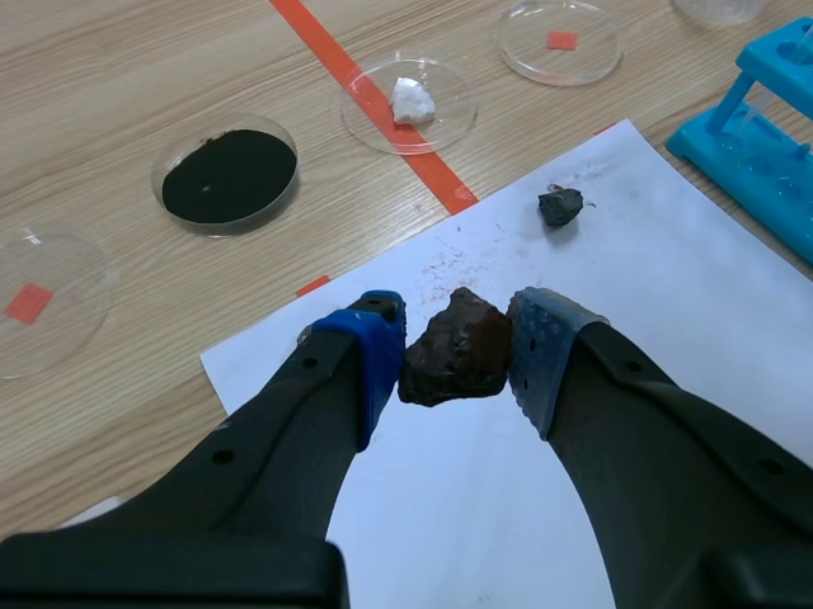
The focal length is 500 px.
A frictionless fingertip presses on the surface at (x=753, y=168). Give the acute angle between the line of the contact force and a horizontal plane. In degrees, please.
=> ~84°
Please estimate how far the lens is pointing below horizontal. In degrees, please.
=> ~62°
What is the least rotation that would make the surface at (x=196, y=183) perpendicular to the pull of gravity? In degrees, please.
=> ~2°
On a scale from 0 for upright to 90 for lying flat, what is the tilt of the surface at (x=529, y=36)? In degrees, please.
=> ~89°
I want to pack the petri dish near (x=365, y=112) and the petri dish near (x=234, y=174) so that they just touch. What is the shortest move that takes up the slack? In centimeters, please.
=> ~4 centimeters
